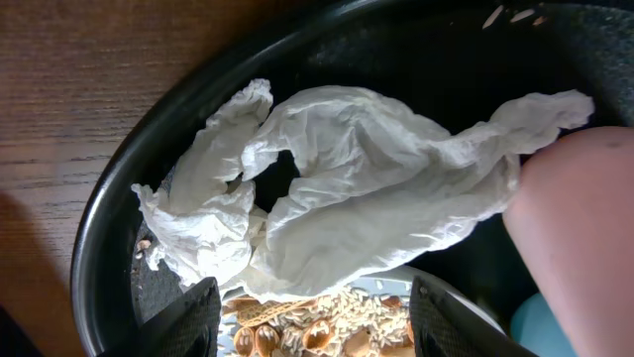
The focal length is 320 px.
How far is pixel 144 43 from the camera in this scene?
10.8 cm

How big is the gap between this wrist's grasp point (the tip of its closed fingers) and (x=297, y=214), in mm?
26

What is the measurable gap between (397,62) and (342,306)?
0.11 metres

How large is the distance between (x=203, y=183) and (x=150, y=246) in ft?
0.21

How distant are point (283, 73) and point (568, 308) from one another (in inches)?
4.38

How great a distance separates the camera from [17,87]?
0.11m

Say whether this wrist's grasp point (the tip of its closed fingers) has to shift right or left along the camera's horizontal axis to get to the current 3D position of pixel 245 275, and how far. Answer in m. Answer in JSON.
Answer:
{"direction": "left", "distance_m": 0.025}

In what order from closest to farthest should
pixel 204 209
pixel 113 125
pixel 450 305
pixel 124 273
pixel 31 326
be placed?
1. pixel 450 305
2. pixel 204 209
3. pixel 113 125
4. pixel 124 273
5. pixel 31 326

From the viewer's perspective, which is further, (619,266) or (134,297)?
(134,297)

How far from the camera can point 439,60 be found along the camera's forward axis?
0.348 feet

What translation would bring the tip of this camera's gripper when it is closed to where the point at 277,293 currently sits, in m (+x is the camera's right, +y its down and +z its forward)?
(-0.013, 0.005, 0.015)

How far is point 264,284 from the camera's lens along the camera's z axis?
0.369 ft

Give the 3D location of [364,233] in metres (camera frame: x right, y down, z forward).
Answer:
(0.015, 0.018, 0.107)

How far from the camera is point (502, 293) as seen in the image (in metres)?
0.17

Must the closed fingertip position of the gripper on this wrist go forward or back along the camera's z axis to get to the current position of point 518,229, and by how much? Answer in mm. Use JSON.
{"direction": "forward", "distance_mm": 23}

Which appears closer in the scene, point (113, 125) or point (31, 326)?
point (113, 125)

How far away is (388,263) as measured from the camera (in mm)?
106

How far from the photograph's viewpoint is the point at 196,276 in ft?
0.36

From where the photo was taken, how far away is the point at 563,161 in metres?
0.11

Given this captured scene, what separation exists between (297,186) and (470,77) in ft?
0.23

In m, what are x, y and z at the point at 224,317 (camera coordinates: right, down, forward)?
(-0.047, 0.068, 0.159)

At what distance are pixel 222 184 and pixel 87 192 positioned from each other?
0.08 metres

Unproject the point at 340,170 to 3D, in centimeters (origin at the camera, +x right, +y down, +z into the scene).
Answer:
(0.7, -0.3, 10.5)

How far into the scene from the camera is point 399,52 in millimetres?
104

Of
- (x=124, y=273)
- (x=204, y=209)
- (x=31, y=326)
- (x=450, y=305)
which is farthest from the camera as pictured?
(x=31, y=326)

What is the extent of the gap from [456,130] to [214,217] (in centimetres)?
9.1

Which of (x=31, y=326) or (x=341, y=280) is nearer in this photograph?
(x=341, y=280)
